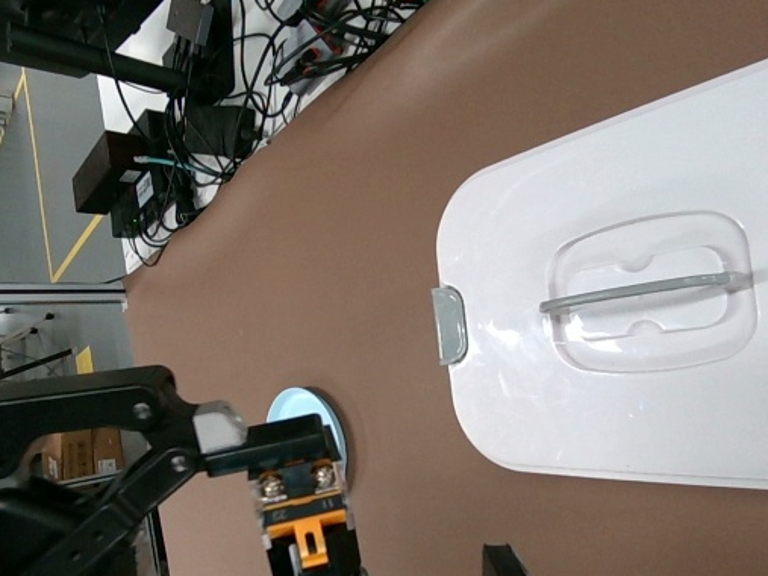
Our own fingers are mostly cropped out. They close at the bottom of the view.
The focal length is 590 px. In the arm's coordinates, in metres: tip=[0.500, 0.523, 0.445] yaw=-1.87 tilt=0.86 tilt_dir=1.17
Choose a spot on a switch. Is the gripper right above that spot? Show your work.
Switch: pixel (309, 532)
Going straight down, the gripper lands at: (694, 422)
Error right in the image ≈ -0.025 m
Error up in the image ≈ -0.005 m
Image right, in the arm's axes = (cos(yaw), sin(yaw)) = (cos(-1.87), sin(-1.87)) = (-0.295, -0.956)
Image up, in the arm's axes = (-sin(yaw), cos(yaw)) = (0.956, -0.295)
Move = error right × image right + error up × image up = -0.025 × (-0.295, -0.956) + (-0.005) × (0.956, -0.295) = (0.003, 0.025) m
Target = tip + move = (0.500, 0.523) + (0.003, 0.025) = (0.503, 0.548) m
Distance to move = √(0.003² + 0.025²) = 0.025 m
Lined up (within 0.02 m)? 0.025 ≥ 0.02, so no
